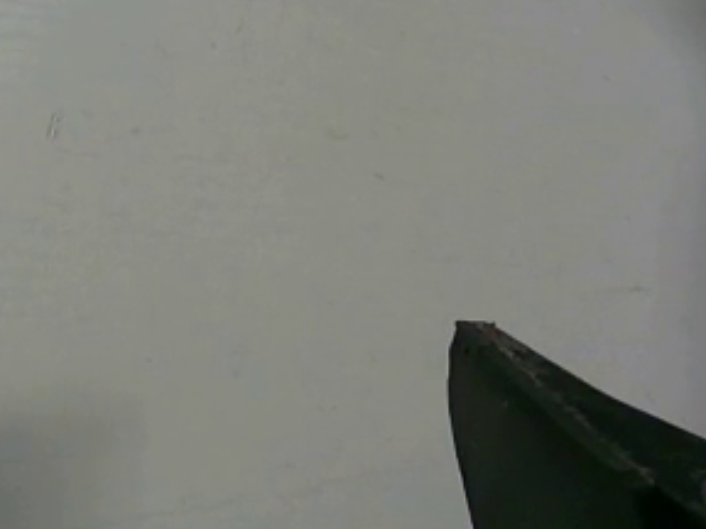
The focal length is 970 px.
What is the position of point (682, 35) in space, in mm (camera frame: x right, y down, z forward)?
(152, -107, 471)

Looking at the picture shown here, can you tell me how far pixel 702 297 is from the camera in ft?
1.655

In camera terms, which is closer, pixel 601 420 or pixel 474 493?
pixel 601 420

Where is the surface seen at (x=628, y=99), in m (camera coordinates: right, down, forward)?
(0.119, -0.073, 0.441)

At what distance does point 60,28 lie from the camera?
240 millimetres

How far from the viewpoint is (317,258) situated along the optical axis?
31.3cm

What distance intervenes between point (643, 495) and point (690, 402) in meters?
0.443

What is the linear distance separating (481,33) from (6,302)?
210 mm

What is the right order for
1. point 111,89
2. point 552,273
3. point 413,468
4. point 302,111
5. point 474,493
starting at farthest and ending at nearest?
point 552,273
point 413,468
point 302,111
point 111,89
point 474,493

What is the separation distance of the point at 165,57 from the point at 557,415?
18.9 cm

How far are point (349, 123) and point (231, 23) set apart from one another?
57 mm

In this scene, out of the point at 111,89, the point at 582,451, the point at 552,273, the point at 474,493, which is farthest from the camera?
the point at 552,273

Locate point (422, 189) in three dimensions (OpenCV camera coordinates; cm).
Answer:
(2.4, -2.7, 34.7)

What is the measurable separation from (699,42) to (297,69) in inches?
10.29

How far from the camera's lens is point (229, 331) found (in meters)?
0.289

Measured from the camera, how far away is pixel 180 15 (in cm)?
26.6

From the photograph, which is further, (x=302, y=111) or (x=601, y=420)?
(x=302, y=111)

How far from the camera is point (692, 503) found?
0.082 m

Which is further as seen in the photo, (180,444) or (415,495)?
(415,495)

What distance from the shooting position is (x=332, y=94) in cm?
31.2

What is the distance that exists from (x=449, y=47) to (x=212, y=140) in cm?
11.4

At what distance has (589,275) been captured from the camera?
42.9cm

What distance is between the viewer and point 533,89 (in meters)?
0.389
